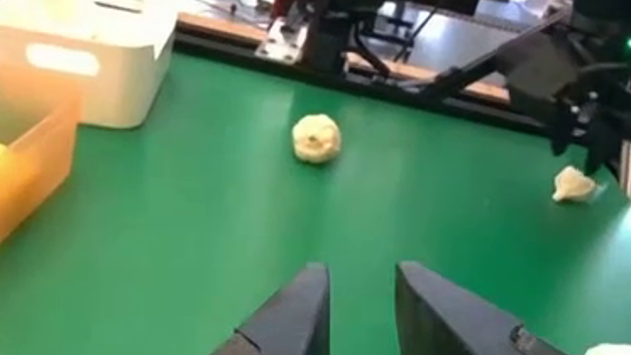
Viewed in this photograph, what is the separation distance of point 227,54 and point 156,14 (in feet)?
0.334

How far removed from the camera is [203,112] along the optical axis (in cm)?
55.8

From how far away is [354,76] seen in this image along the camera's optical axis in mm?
692

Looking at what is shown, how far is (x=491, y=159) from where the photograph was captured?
604 millimetres

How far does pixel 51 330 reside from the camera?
29.2 centimetres

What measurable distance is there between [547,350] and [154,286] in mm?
301

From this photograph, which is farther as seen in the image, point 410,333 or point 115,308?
point 115,308

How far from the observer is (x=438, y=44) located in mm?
3583

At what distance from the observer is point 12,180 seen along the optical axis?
0.329 metres

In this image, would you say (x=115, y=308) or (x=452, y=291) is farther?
(x=115, y=308)

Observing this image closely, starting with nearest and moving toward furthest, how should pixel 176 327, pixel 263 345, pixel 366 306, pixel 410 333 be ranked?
pixel 263 345 < pixel 410 333 < pixel 176 327 < pixel 366 306

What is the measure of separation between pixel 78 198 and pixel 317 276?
0.347 metres

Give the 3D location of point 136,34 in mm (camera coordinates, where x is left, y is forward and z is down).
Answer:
(198, 609, -157)

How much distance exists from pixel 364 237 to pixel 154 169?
17.9 centimetres

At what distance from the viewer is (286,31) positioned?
2.335ft

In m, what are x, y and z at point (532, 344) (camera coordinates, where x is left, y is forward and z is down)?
(-0.028, 0.070, 0.022)

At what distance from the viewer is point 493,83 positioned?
0.799 metres

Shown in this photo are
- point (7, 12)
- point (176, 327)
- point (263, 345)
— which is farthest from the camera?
point (7, 12)

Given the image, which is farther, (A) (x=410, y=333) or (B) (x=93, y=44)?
(B) (x=93, y=44)

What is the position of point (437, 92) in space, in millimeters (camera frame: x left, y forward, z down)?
(-152, 690, -106)

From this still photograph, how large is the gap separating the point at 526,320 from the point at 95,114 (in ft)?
1.270

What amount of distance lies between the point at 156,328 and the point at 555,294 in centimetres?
29.2

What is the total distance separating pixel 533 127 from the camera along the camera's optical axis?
0.692m
